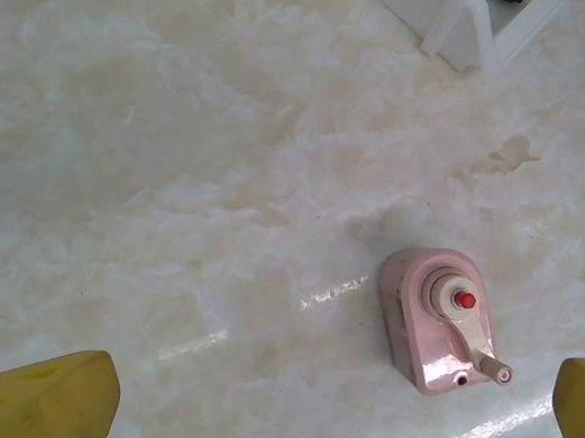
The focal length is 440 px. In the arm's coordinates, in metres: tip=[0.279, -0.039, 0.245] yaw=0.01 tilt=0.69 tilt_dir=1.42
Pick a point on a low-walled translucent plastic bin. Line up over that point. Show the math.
Low-walled translucent plastic bin: at (473, 28)
Spot straight below the gripper: (291, 335)
Offset right in the picture ≈ 0.119 m
Offset up in the picture ≈ 0.214 m
Picture right, in the arm's axes = (cos(yaw), sin(yaw)) = (cos(0.01), sin(0.01)) = (1.000, 0.010)
Picture up, in the arm's axes = (-sin(yaw), cos(yaw)) = (-0.010, 1.000)
Move = offset right · picture right + offset up · picture up = 0.119 · (1.000, 0.010) + 0.214 · (-0.010, 1.000) = (0.117, 0.215) m
Goal = tip + move = (0.279, -0.039) + (0.117, 0.215) = (0.396, 0.176) m
Length of the move = √(0.117² + 0.215²) = 0.245 m
Already lined up (within 0.02 m)? 0.245 ≥ 0.02, so no
